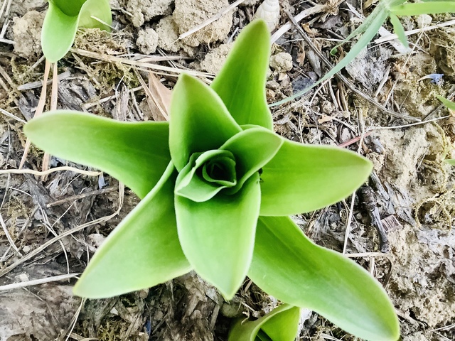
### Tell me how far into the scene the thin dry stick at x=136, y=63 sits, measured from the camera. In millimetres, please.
356 millimetres.

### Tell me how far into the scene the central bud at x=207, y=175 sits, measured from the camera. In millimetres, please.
268 millimetres.

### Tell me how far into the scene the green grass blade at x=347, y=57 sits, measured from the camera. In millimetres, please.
313 millimetres.

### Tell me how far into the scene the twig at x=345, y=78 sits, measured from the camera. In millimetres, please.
386 millimetres.

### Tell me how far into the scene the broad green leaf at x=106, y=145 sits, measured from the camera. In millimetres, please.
254 millimetres.

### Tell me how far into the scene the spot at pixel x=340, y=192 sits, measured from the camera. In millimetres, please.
245 millimetres.

